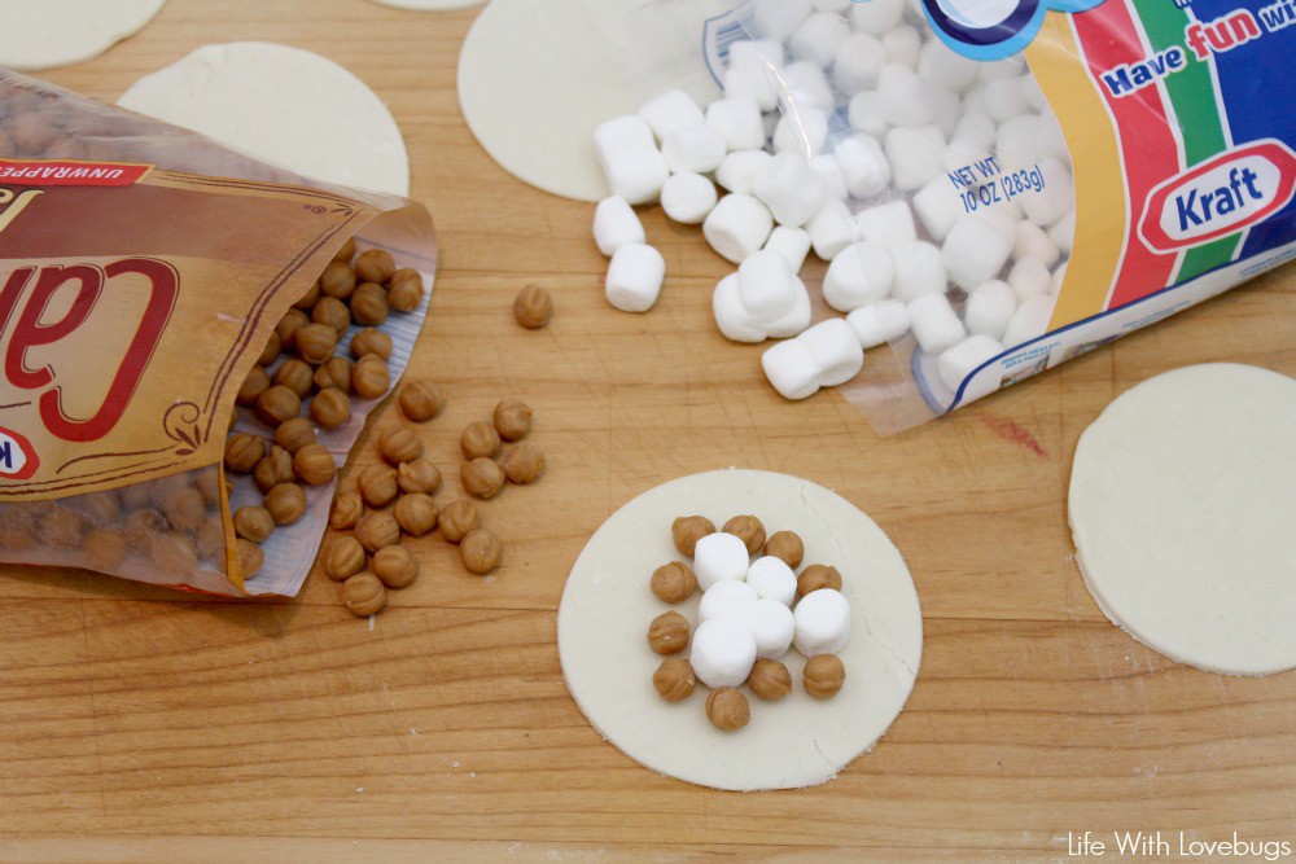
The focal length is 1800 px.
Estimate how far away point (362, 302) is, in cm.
50.9
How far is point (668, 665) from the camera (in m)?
0.45
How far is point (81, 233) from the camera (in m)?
0.46
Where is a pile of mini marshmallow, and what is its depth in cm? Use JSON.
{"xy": [756, 613], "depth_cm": 45.5}
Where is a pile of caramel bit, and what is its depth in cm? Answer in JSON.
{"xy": [415, 503], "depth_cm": 47.9}
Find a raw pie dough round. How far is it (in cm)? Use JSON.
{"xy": [774, 727], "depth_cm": 45.4}
